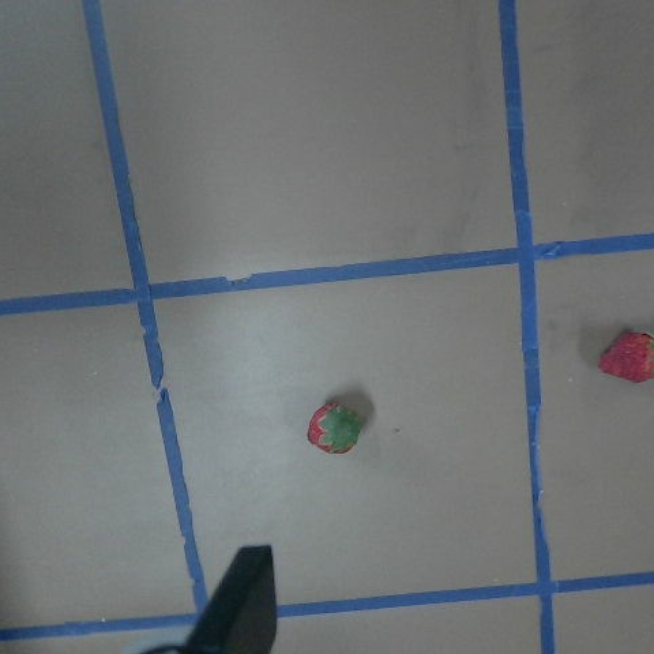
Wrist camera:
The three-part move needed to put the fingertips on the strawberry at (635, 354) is five inches right, one inch up and nine inches forward.
